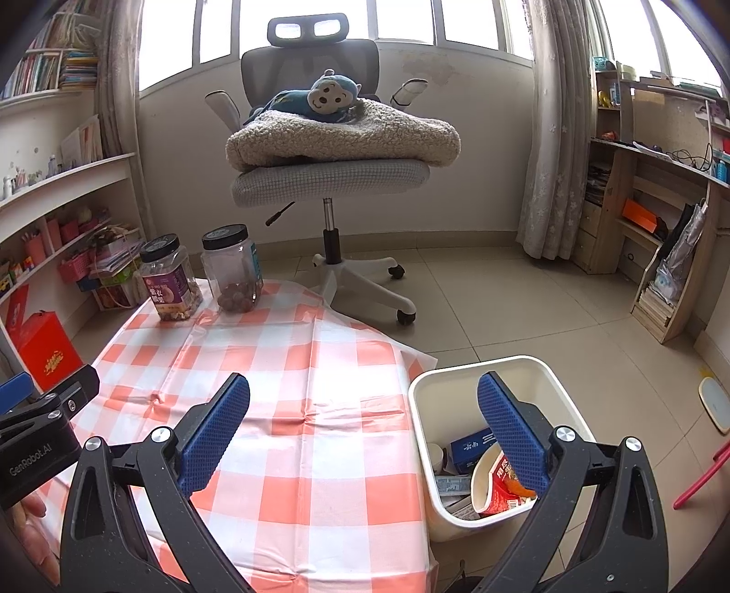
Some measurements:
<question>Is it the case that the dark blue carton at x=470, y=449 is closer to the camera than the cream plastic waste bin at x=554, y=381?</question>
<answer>Nope</answer>
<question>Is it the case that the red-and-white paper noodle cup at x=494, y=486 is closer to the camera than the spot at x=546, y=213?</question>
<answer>Yep</answer>
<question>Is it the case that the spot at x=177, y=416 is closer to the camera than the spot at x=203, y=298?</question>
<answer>Yep</answer>
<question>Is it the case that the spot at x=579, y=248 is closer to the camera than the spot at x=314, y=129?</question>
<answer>Nope</answer>
